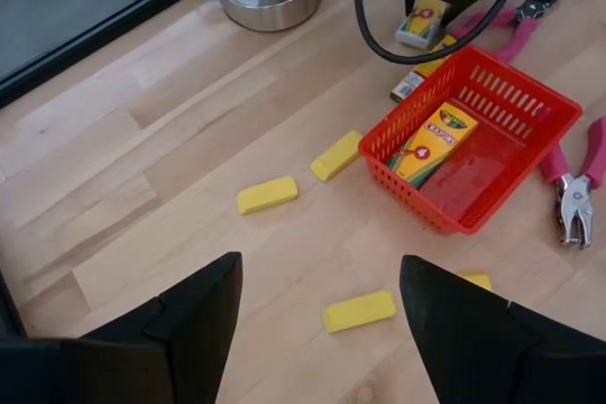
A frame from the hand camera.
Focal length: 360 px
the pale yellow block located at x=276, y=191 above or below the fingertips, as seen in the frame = Above.
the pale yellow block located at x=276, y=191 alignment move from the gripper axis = 0.8 inches to the left / 2.0 inches down.
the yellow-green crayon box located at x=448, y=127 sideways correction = 5.6 inches to the right.
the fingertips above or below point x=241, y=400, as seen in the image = Above.
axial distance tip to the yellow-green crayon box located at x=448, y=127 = 10.0 inches.
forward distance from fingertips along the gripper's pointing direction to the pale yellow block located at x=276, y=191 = 9.3 inches.
